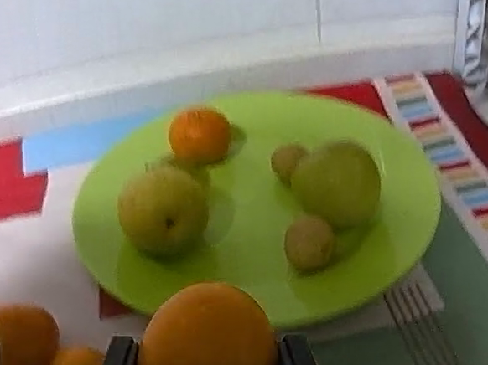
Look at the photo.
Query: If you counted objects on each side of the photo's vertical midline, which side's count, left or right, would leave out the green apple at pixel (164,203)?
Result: right
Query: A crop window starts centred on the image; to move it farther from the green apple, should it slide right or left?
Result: right
